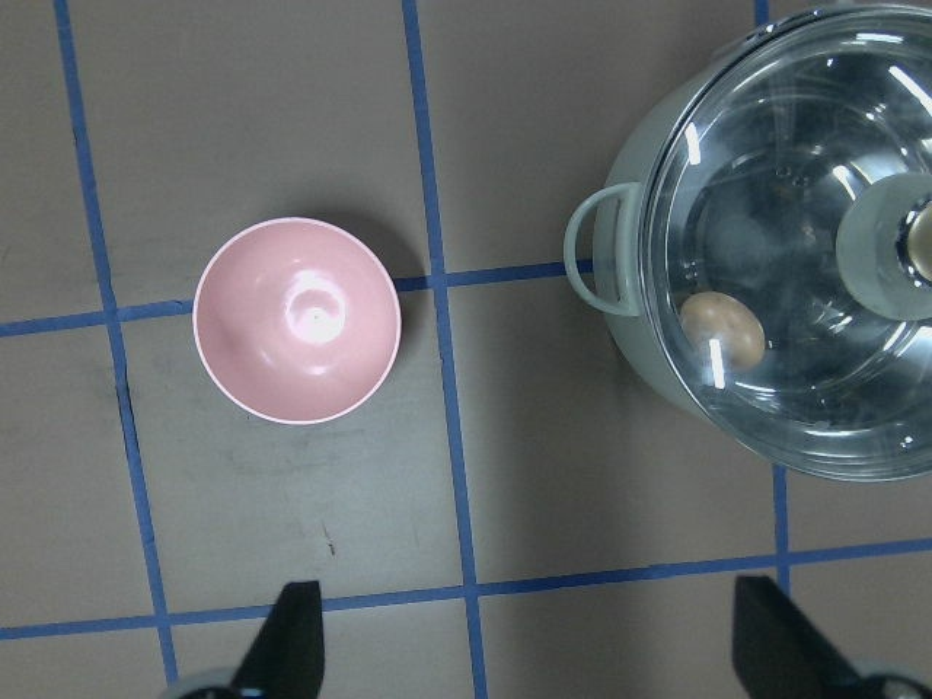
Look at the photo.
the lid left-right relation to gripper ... right
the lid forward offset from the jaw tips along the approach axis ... 296 mm
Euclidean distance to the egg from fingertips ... 302 mm
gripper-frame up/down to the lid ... 91 mm up
